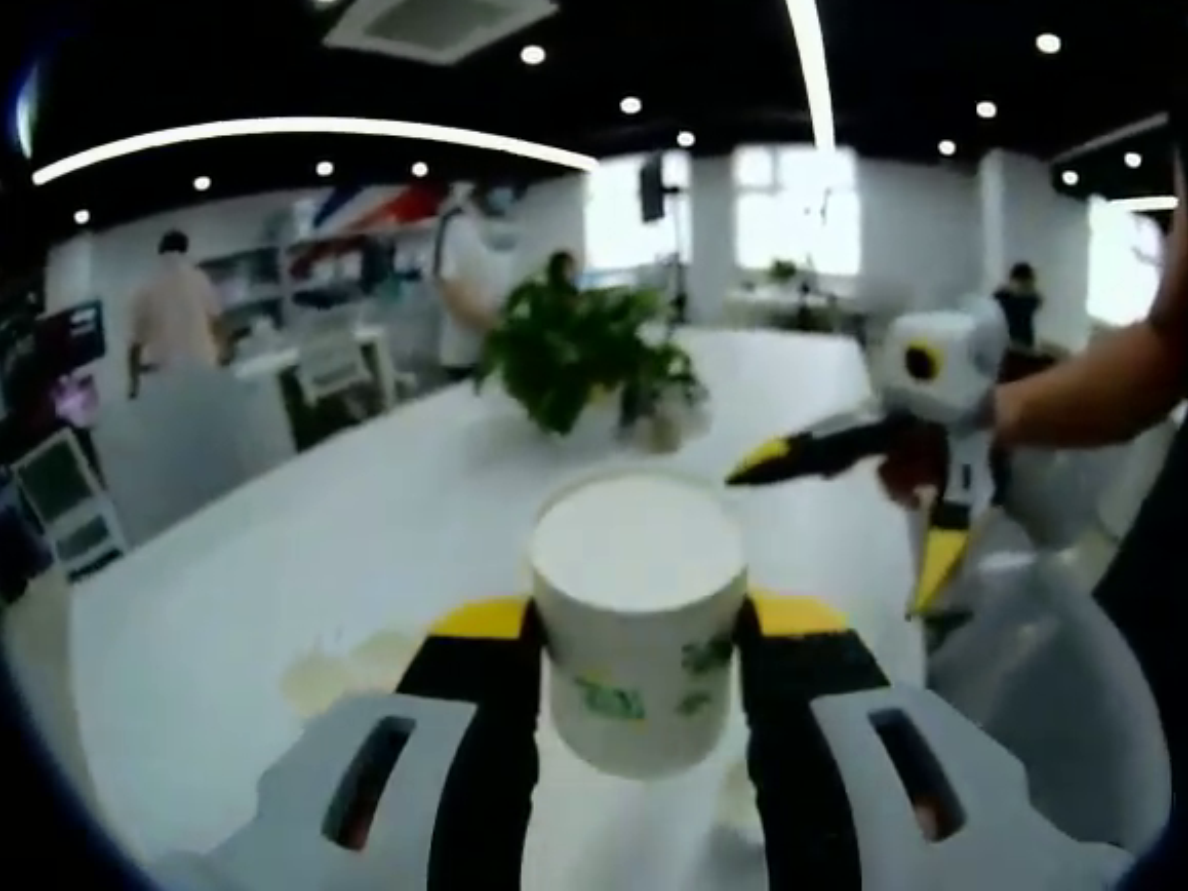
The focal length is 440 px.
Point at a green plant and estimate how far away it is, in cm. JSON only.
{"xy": [567, 347], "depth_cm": 67.0}
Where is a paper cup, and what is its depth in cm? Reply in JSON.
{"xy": [635, 551], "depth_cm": 8.8}
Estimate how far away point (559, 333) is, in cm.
69.0
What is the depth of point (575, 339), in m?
0.691
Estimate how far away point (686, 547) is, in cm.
8.8
